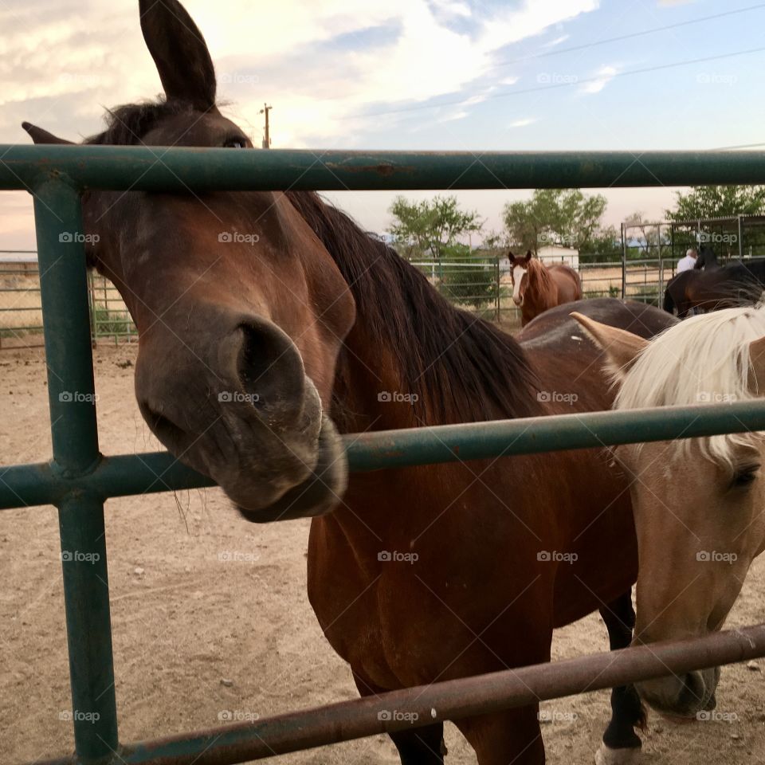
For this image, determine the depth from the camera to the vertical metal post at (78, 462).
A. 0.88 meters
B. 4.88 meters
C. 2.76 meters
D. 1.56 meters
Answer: D.
